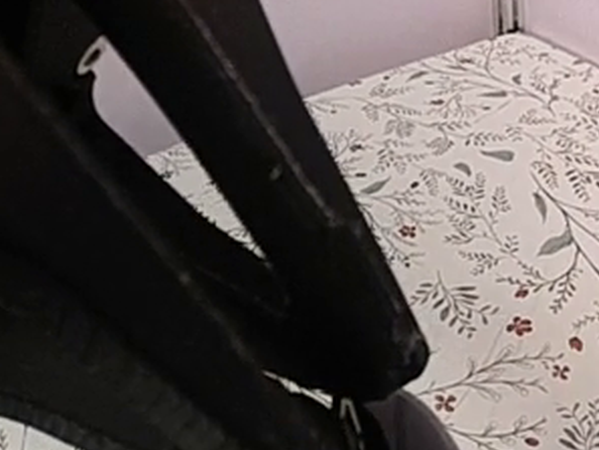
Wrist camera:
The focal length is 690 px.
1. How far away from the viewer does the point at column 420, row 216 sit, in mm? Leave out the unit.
539
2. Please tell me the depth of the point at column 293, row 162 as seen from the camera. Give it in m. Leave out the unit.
0.066
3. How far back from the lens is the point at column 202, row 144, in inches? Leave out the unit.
2.6
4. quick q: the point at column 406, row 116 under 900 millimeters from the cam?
Yes
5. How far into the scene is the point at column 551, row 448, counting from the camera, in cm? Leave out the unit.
35.2
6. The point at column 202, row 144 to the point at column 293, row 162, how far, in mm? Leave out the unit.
9
